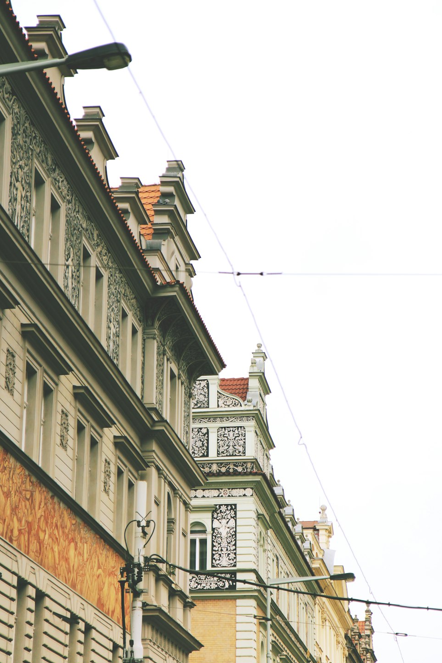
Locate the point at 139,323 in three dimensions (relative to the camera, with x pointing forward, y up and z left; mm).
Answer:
(28470, 197, 1982)

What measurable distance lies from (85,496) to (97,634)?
283 centimetres

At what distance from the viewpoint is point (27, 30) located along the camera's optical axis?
22.3 m

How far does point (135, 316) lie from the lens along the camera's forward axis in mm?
28110

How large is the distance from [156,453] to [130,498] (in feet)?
5.86

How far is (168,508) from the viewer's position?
30.3 meters

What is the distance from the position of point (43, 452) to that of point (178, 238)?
13.1m

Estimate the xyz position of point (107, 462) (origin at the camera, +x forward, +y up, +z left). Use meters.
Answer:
(25.02, -2.81, 2.42)

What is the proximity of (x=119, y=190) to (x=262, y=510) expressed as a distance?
19.1 metres

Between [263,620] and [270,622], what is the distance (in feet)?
15.2

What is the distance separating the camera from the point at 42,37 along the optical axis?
72.8 ft

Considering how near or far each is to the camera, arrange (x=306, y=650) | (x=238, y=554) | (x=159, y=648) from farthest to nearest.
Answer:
(x=306, y=650) > (x=238, y=554) > (x=159, y=648)

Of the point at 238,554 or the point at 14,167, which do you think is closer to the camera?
the point at 14,167

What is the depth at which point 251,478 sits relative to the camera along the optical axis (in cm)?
4239

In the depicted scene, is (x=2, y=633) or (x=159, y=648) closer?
(x=2, y=633)

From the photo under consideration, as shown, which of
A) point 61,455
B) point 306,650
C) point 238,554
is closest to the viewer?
point 61,455

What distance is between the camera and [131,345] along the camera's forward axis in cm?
2783

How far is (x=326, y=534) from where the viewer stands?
75.7 meters

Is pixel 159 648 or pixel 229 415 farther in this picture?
pixel 229 415

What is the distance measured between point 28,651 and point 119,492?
7377mm

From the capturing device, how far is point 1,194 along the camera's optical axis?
1856 cm

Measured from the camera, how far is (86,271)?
24.0m

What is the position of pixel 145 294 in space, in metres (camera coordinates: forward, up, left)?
(28.58, 0.90, 1.84)
